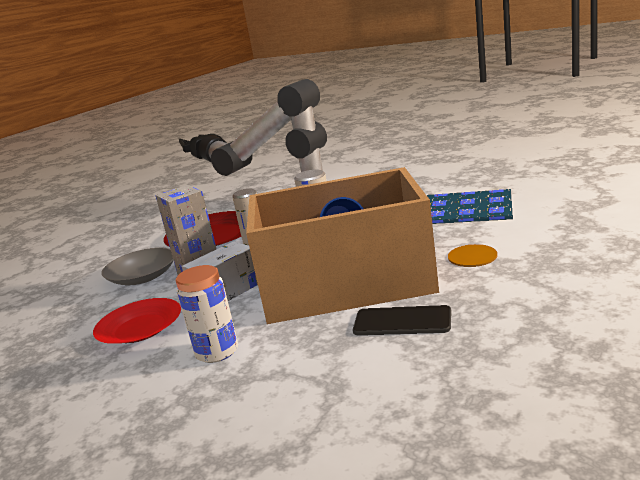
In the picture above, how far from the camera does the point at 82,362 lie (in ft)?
3.450

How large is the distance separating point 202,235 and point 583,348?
0.700 metres

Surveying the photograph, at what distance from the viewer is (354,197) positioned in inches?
46.98

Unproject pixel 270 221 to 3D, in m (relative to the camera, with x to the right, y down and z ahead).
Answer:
(-0.095, -0.035, 1.198)

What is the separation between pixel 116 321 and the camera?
3.773 feet

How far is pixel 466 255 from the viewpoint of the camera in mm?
1177

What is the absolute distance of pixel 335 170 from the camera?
1.848m

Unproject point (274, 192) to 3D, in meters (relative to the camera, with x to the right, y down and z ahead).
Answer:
(-0.086, -0.089, 1.178)

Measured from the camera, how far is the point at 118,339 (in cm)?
109.4

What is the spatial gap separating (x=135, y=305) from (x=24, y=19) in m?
3.047

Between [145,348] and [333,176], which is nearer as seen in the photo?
[145,348]

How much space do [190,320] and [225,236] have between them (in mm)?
543

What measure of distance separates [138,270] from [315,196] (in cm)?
45.8

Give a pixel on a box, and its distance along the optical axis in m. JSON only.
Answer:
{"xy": [186, 224], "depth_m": 1.180}

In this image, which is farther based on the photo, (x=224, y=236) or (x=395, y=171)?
(x=224, y=236)

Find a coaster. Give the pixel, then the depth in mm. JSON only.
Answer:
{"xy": [472, 255], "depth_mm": 1172}

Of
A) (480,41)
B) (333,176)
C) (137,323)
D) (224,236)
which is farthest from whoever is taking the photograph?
(480,41)

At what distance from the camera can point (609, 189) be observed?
136.9 centimetres

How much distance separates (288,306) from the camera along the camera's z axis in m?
1.058
